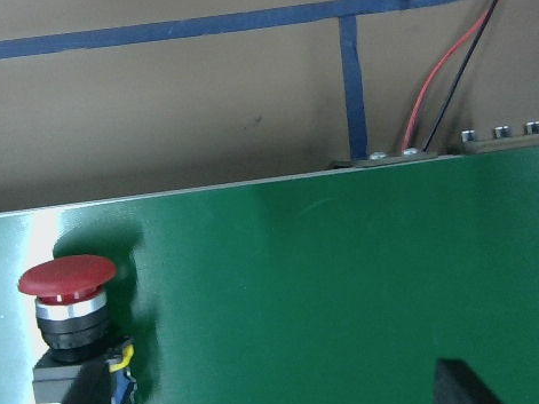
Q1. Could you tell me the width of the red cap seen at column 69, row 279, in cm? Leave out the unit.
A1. 2

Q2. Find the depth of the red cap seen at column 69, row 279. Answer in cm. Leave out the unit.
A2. 22

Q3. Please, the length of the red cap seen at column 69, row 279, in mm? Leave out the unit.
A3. 37

